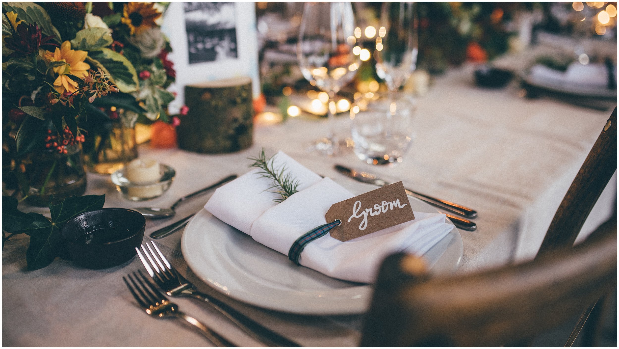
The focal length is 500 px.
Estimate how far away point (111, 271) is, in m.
0.464
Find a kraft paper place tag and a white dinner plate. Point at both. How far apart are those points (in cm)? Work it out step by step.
Kraft paper place tag: pixel (370, 212), depth ≈ 47.7 cm
White dinner plate: pixel (282, 274), depth ≈ 43.9 cm
Difference in the image plane ≈ 9.7 cm
Depth difference = 47.7 - 43.9 = 3.8 cm
Straight-line distance = √(difference in the image plane² + depth difference²) = √(9.7² + 3.8²) = 10.4 cm
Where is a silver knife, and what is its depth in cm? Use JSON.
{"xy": [409, 192], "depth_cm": 62.0}
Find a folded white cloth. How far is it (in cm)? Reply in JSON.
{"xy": [311, 216], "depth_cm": 48.4}
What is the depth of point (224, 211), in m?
0.491
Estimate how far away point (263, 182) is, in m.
0.538
